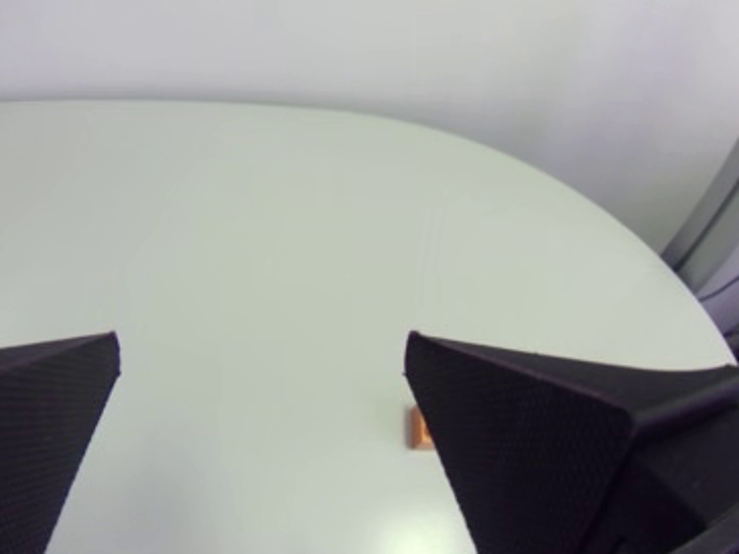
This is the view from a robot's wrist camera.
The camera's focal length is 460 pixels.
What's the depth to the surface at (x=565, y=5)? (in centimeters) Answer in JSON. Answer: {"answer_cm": 45.1}
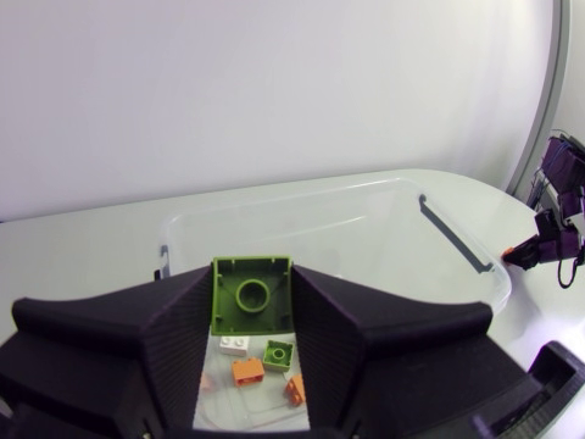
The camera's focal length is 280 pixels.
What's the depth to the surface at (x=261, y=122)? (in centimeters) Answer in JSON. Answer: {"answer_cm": 50.7}
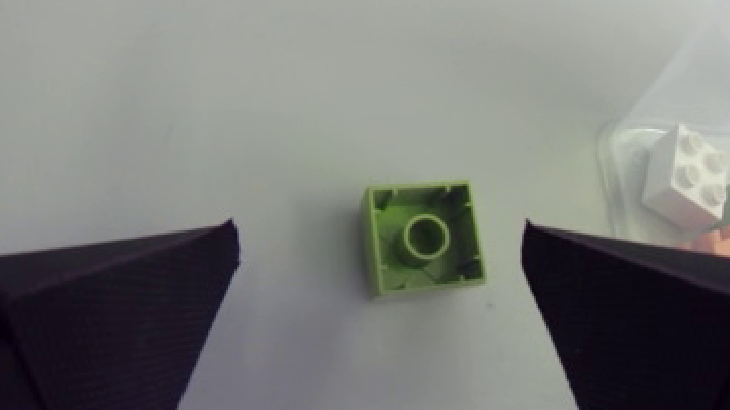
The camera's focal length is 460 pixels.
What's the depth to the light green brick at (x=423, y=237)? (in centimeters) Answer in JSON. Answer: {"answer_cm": 13.3}
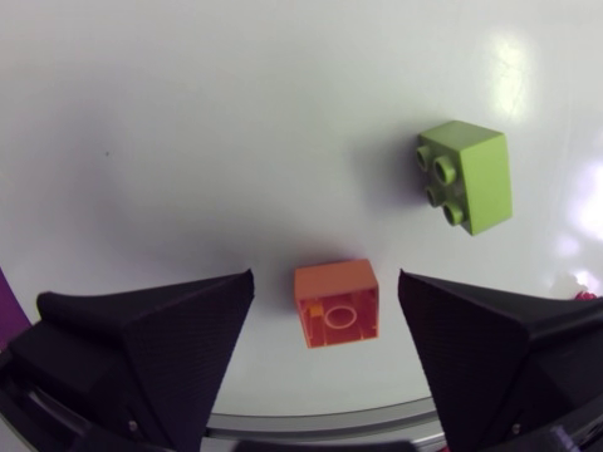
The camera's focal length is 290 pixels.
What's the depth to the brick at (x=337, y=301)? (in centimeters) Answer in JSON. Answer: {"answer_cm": 11.0}
